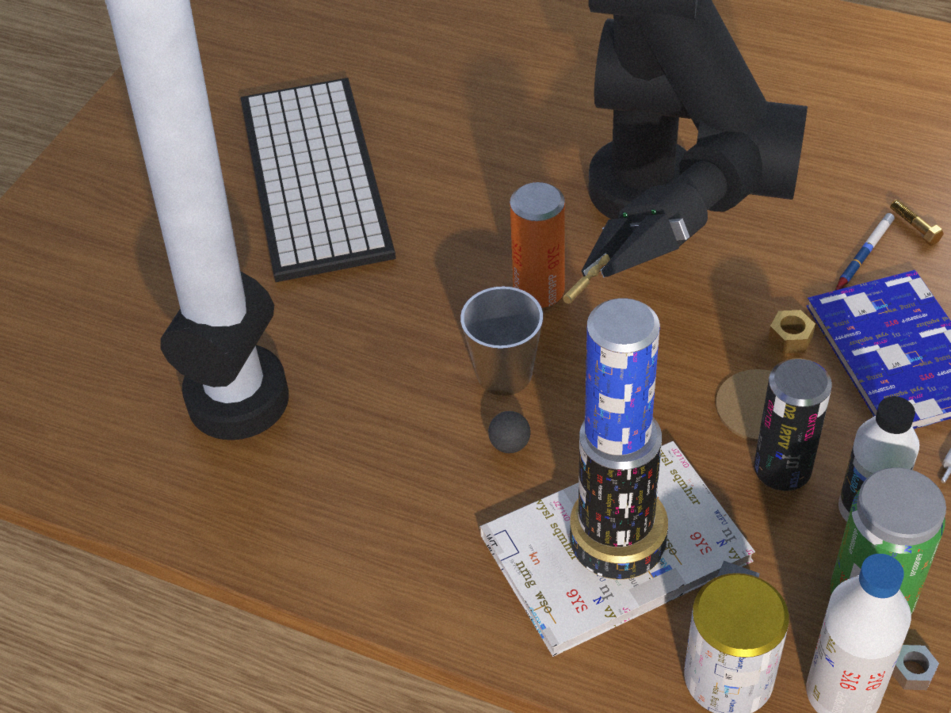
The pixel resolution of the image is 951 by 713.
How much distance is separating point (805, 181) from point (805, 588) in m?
0.52

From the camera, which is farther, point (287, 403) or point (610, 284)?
point (610, 284)

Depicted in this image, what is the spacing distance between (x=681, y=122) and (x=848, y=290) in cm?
31.5

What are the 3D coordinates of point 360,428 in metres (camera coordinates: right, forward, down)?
(-0.111, 1.379, 0.069)

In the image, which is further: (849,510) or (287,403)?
(287,403)

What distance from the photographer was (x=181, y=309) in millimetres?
1282

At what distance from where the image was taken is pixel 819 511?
1294mm

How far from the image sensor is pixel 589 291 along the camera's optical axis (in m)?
1.48

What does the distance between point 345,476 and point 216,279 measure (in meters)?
0.23

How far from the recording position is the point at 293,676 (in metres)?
2.05

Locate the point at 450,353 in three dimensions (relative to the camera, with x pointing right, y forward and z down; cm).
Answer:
(-2.5, 143.4, -0.3)

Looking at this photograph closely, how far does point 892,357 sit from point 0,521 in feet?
4.79

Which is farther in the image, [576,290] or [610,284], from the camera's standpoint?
[610,284]

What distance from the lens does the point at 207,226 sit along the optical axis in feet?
3.88

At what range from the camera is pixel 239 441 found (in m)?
1.38

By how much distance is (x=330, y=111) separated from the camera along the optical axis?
65.29 inches

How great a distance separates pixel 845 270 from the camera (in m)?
1.47
